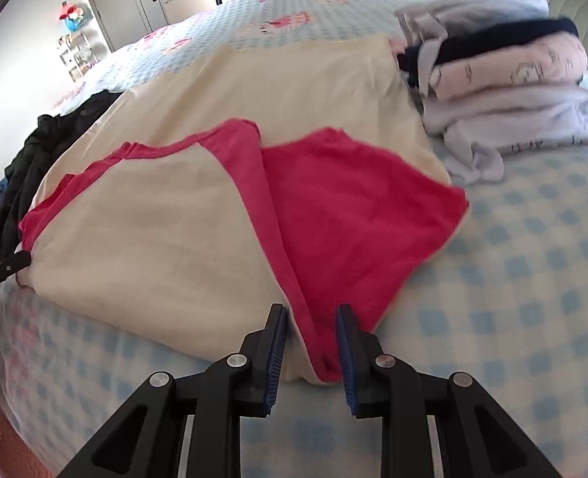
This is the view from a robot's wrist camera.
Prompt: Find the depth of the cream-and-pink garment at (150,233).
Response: Approx. 0.178 m

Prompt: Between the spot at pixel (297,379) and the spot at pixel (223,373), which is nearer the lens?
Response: The spot at pixel (223,373)

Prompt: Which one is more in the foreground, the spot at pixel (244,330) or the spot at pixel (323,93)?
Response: The spot at pixel (244,330)

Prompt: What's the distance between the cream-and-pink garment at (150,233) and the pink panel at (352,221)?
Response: Approx. 0.147 m

